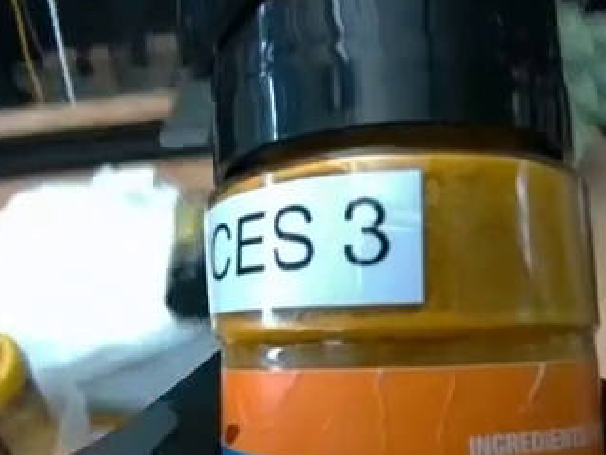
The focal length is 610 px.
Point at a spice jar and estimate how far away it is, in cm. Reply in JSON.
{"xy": [403, 303], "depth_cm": 5.2}
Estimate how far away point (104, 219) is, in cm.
54.0
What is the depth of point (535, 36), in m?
0.063
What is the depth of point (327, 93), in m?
0.056
